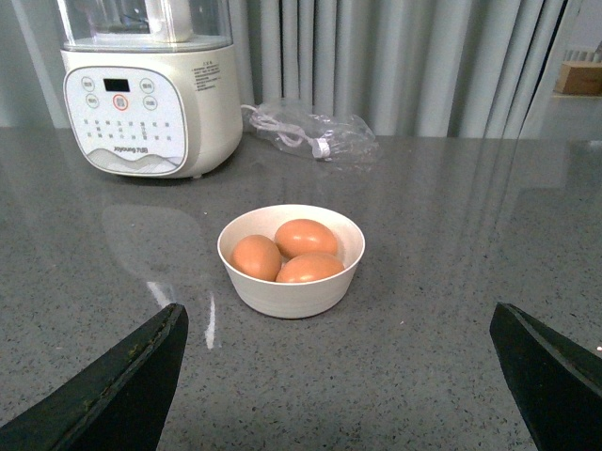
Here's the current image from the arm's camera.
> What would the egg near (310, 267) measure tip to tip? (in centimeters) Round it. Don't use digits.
Five centimetres.
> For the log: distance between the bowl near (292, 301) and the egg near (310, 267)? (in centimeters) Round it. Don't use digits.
Three centimetres.
